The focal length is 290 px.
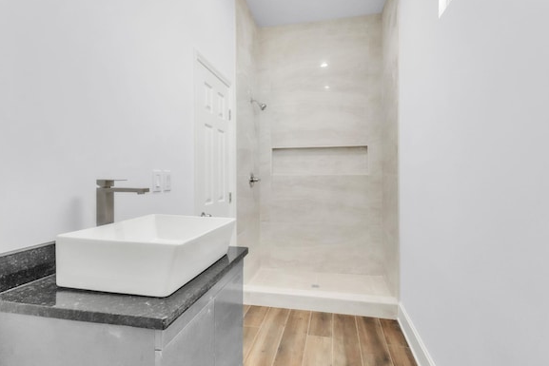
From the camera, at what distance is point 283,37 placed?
3369 mm

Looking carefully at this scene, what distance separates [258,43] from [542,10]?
301cm

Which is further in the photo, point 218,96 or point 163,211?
point 218,96

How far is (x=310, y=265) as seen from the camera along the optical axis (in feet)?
11.0

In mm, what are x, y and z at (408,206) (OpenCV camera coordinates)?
(965, 171, 2093)

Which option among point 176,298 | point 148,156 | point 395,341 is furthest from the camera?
point 395,341

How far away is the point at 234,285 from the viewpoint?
1.16 meters

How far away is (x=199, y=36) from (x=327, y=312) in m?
2.39

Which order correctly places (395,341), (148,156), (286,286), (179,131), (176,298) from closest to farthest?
(176,298)
(148,156)
(179,131)
(395,341)
(286,286)

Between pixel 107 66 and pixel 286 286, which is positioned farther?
pixel 286 286

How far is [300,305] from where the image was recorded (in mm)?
2582

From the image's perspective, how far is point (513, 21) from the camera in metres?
0.89

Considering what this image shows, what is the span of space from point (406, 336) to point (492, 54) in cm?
190

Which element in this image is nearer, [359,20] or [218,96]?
[218,96]

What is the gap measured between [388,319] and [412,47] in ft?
6.86

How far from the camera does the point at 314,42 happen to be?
329 centimetres

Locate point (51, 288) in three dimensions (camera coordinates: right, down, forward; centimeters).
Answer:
(-62, 30, 83)

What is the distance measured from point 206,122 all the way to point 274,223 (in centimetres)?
169

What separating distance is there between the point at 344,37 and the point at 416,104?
5.64 feet

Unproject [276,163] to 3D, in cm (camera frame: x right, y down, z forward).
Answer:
(2, -24, 347)

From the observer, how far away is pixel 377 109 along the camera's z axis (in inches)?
125

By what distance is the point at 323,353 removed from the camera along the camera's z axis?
194 cm

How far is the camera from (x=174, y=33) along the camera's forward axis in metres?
1.69
